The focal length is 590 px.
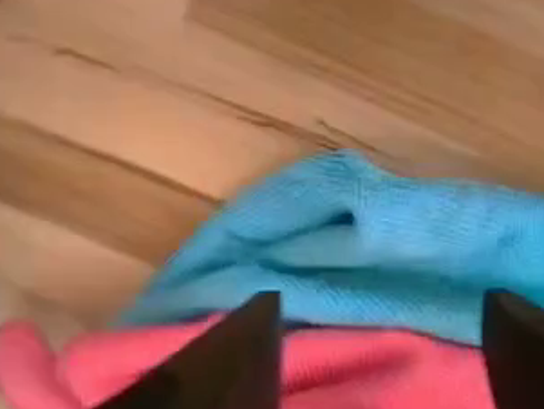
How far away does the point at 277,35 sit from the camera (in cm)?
15.6

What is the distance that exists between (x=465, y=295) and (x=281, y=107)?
75mm

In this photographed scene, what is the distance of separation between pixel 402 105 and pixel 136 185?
9.3 centimetres

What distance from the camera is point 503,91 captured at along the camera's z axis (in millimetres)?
148

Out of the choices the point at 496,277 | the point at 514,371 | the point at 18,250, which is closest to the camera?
the point at 514,371

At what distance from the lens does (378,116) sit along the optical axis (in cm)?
16.2

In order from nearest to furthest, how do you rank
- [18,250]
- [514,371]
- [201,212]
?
[514,371] < [201,212] < [18,250]

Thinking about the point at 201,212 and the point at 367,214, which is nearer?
the point at 367,214

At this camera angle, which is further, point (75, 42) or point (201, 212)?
point (201, 212)

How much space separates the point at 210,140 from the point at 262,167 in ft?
0.06

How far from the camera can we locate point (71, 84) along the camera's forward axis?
7.18 inches

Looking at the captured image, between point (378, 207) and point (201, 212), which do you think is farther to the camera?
point (201, 212)

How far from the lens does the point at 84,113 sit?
0.19 metres

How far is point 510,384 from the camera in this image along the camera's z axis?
89 mm

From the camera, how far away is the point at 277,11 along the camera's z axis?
0.15 metres

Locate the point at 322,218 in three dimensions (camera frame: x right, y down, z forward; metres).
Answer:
(0.015, 0.004, 0.172)

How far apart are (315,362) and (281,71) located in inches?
3.43

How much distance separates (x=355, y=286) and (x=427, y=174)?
0.04 metres

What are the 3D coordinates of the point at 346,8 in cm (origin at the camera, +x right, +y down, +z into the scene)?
(1.9, -4.9, 14.7)

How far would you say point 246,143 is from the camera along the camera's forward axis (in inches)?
7.05

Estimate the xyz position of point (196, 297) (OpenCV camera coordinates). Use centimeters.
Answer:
(-2.3, 3.0, 19.0)

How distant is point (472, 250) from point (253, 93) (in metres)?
0.08

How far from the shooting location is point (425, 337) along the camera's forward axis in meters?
0.17
